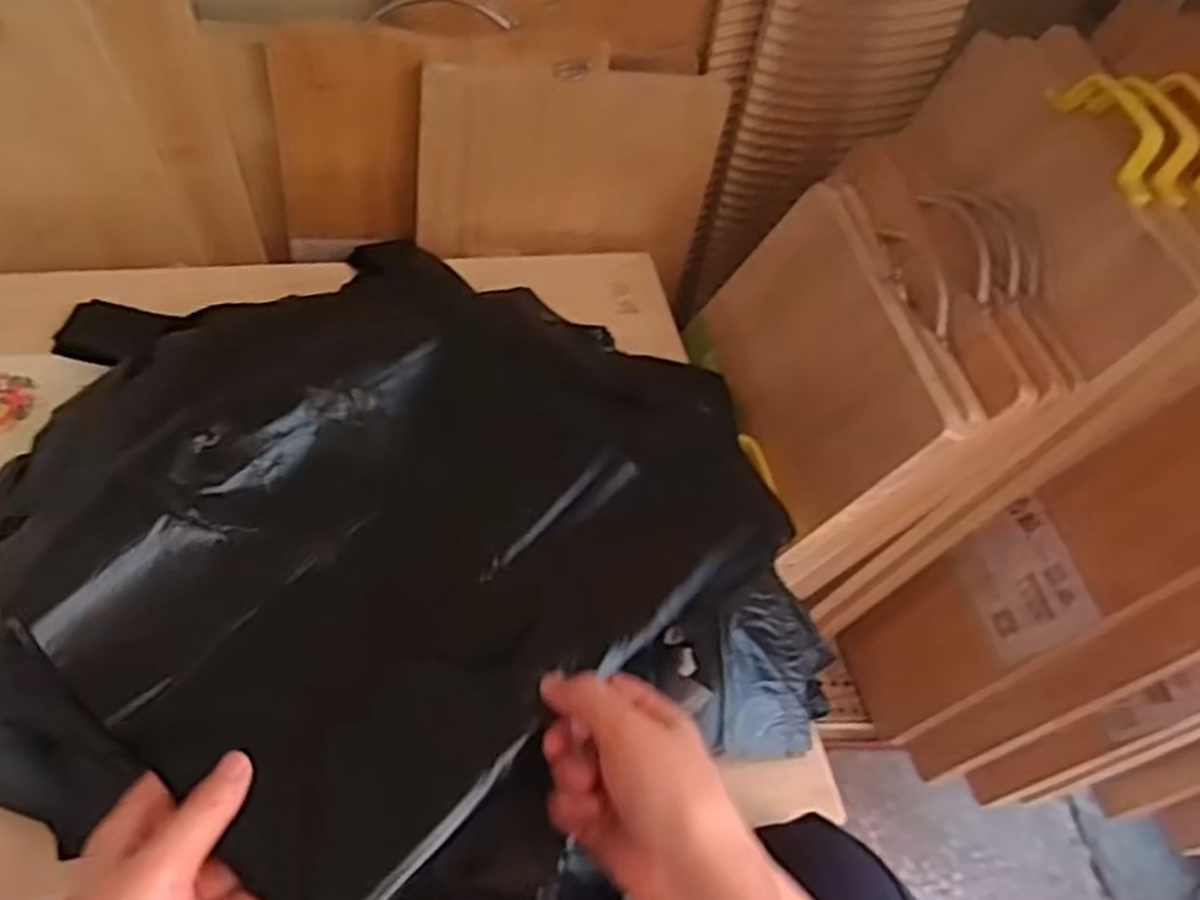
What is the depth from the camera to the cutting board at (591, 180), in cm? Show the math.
Edges: (416, 180), (710, 180)
True size parallel to the image plane ≈ 25.1 cm
Size in the image = 710 - 416 = 294 px
Focal length ≈ 910 px
Depth = focal length × true size / size in the image = 910 × 25.1 / 294 = 77.7 cm
